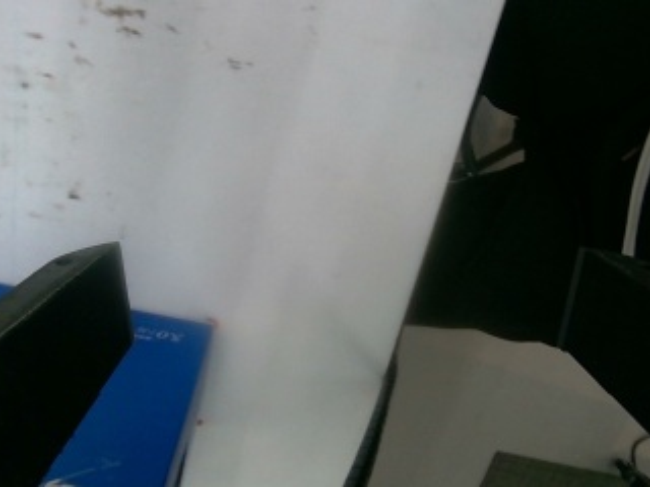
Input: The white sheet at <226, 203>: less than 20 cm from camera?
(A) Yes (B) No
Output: (B) No
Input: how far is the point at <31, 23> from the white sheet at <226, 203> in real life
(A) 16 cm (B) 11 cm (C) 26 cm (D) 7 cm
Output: (A) 16 cm
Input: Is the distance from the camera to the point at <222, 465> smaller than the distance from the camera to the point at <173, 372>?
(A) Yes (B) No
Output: (B) No
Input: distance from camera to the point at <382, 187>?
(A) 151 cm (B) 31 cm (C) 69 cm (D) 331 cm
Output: (B) 31 cm
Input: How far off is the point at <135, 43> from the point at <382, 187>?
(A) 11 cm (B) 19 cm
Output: (B) 19 cm
